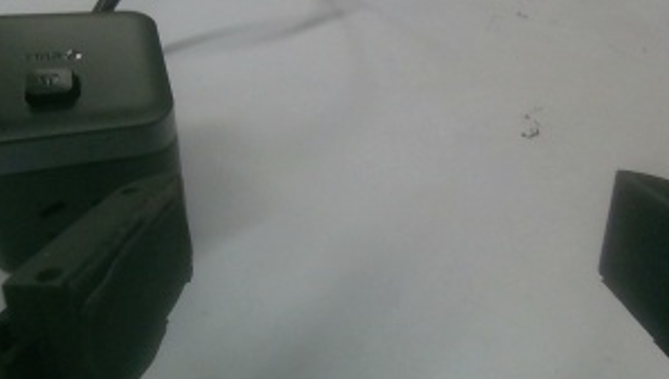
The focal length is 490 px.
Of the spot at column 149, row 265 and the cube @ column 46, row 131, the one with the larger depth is the cube @ column 46, row 131.
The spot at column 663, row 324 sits 7.8cm from the camera.
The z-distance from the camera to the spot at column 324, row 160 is 21.3cm.
